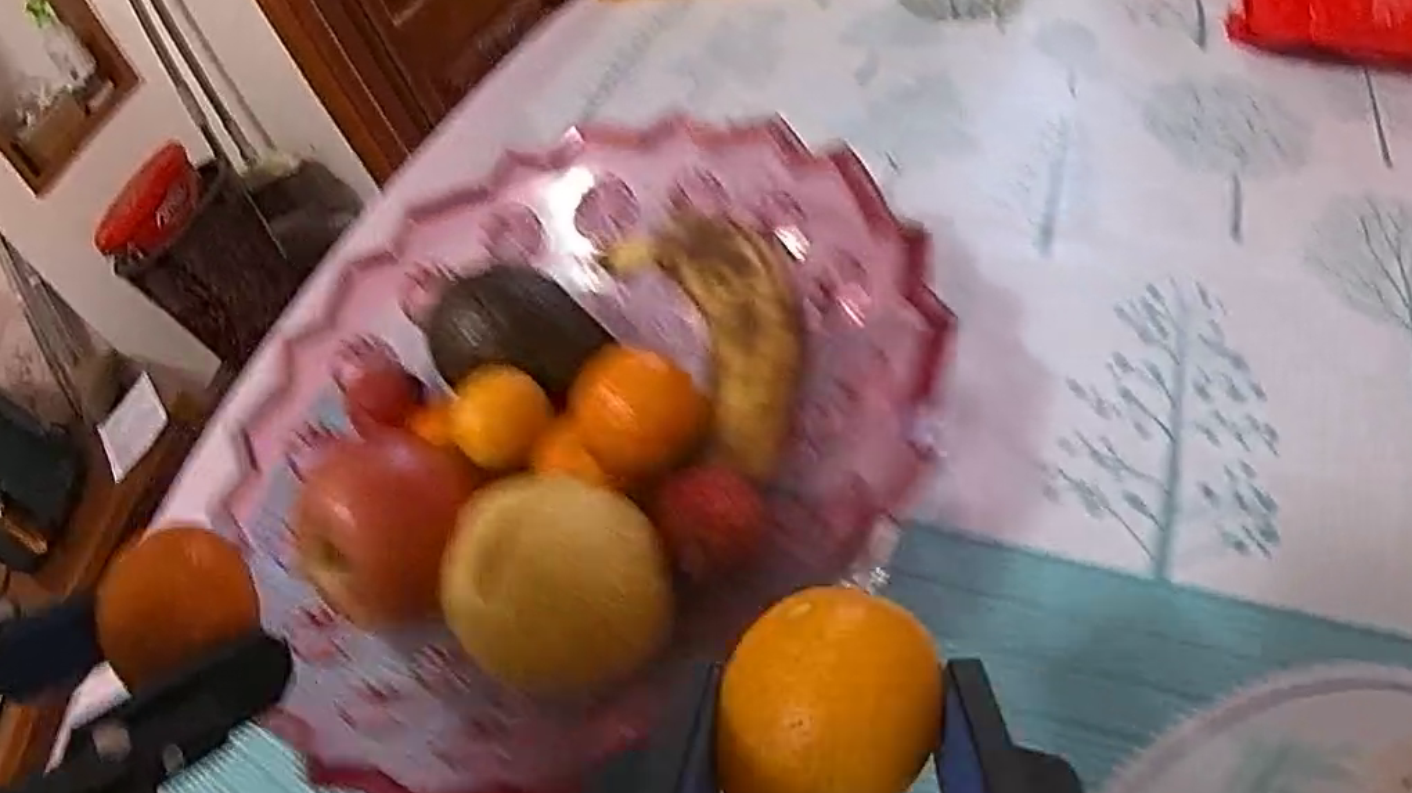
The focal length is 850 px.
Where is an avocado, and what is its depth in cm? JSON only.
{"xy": [505, 324], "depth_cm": 29.3}
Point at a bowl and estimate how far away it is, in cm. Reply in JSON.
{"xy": [896, 287], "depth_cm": 25.5}
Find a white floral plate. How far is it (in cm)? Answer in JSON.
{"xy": [1378, 782], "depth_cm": 20.5}
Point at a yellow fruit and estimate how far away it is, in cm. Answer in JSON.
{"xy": [553, 577], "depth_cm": 21.7}
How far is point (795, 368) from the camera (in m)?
0.273
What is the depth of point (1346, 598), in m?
0.238
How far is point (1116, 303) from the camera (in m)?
0.315
